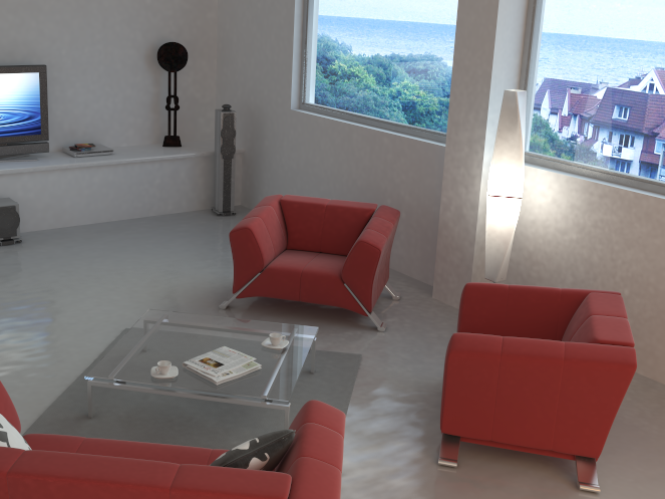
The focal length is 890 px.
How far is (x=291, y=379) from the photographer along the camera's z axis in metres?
5.04

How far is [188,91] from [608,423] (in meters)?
6.55

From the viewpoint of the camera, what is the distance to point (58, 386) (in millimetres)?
5403

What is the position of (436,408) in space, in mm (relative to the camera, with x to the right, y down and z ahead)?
(624, 954, 5460)

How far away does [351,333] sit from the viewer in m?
6.51

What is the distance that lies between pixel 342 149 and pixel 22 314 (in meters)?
3.36

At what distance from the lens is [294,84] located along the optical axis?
8879 millimetres

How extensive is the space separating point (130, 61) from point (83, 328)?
4.00 meters

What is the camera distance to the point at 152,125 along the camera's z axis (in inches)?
381

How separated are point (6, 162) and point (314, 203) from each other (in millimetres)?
3330

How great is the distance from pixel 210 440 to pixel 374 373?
54.6 inches

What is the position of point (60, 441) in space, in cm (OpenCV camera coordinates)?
(-124, 88, 401)

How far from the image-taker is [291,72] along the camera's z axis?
8.83 m

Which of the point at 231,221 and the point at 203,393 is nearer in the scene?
the point at 203,393

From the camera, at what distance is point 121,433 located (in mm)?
4890

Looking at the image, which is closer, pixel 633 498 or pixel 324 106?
pixel 633 498

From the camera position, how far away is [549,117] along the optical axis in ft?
21.6

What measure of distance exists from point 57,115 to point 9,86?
71cm

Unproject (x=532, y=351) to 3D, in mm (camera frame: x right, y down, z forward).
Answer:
(1011, 519, 4636)

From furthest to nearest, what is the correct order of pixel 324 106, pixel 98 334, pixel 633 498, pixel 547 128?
pixel 324 106 > pixel 547 128 > pixel 98 334 > pixel 633 498

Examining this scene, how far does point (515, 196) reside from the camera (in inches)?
247

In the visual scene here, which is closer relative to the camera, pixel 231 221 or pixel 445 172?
pixel 445 172

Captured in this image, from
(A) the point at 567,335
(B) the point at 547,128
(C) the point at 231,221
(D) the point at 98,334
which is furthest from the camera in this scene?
(C) the point at 231,221
